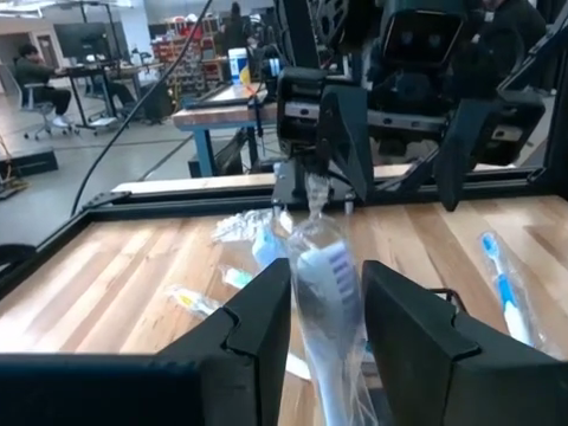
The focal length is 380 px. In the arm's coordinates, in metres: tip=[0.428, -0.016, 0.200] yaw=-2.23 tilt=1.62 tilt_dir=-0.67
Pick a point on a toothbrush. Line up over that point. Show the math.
Toothbrush: pixel (511, 312)
Where the gripper would land: (327, 282)
Error right in the picture ~ 0.177 m
Error up in the picture ~ 0.201 m, ignoring height (the point only appears below the landing spot because of the viewpoint)
Picture right, in the arm's axes = (cos(yaw), sin(yaw)) = (cos(-2.23), sin(-2.23)) = (-0.612, -0.790)
Picture up, in the arm's axes = (-sin(yaw), cos(yaw)) = (0.790, -0.612)
Move = error right * picture right + error up * picture up = 0.177 * (-0.612, -0.790) + 0.201 * (0.790, -0.612) = (0.050, -0.263) m
Goal = tip + move = (0.428, -0.016) + (0.050, -0.263) = (0.478, -0.279) m
Length of the move = sqrt(0.050**2 + (-0.263)**2) = 0.268 m
Lined up to begin with (within 0.02 m)? 0.268 >= 0.02, so no
